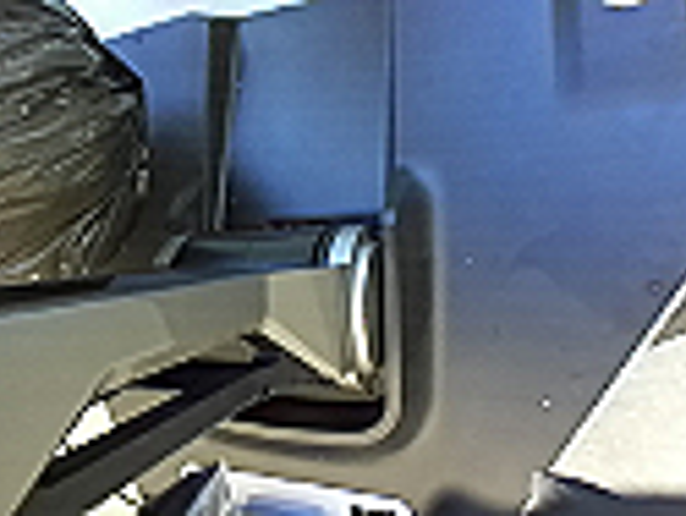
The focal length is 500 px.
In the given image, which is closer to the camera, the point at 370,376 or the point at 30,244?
the point at 30,244

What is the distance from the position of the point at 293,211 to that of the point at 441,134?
146mm

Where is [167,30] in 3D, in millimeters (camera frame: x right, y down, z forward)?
(-176, -228, 485)

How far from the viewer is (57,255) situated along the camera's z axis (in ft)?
1.036

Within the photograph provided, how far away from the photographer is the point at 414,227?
0.403 meters

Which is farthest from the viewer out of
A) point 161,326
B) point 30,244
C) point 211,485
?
point 30,244

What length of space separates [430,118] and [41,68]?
0.279 meters

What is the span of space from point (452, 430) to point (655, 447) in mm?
372

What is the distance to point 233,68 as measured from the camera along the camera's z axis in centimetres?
48.3

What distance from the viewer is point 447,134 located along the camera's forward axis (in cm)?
40.0

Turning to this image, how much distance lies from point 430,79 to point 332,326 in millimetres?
218

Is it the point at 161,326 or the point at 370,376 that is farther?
the point at 370,376

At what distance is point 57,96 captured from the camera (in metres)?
0.302

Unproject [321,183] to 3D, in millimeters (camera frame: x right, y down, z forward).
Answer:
(-20, -67, 446)

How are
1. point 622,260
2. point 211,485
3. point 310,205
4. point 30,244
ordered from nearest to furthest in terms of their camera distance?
1. point 211,485
2. point 30,244
3. point 622,260
4. point 310,205

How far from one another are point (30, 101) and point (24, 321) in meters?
0.207

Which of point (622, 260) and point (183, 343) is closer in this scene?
point (183, 343)

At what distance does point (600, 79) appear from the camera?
0.373m

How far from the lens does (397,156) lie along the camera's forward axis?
409mm

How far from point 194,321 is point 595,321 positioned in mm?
301

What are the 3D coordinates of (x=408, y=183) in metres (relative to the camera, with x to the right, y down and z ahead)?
(0.053, -0.060, 0.405)

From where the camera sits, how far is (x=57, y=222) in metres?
0.309

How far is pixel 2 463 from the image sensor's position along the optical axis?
14.1 cm
